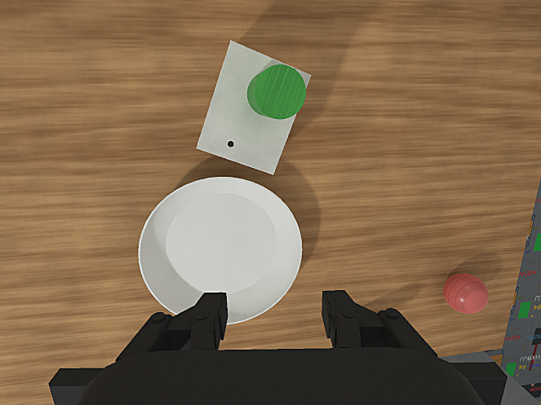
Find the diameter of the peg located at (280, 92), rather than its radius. 30 mm
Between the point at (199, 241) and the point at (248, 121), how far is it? 134 mm
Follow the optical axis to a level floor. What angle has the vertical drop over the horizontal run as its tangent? 71 degrees
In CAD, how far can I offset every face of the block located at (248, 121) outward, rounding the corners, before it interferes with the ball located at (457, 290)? 244 mm
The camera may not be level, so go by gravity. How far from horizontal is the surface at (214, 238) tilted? 0 degrees
